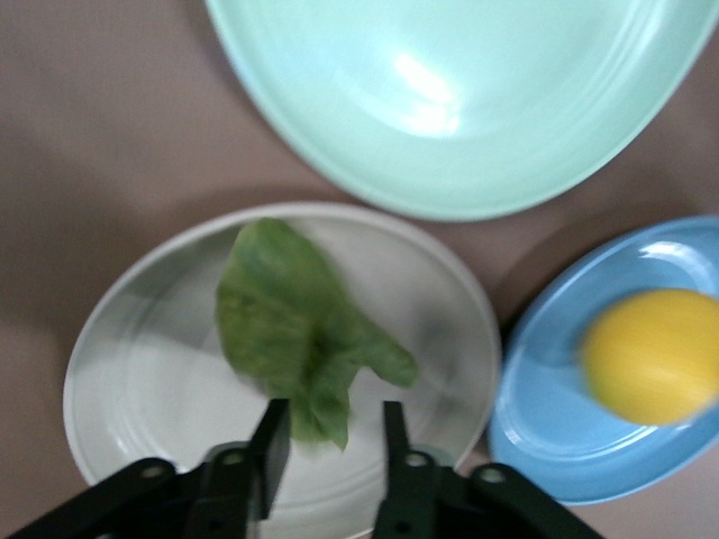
Where is the leaf vertically relative to where my hand is pointing, in the wrist camera image? No need to be exact.
It's 37 millimeters up.

fingertips to the pale plate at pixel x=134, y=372, full move in tool frame pls
No need to be exact.
87 millimeters to the left, 19 millimeters up and 22 millimeters forward from the fingertips.

How much reach is still needed along the approach axis to get level with the leaf? No need to be exact.
20 millimeters from the fingertips.

How far apart sideways are the gripper tips and the leaf, and in what direction? No need to be exact.
Close to 18 millimeters to the left.

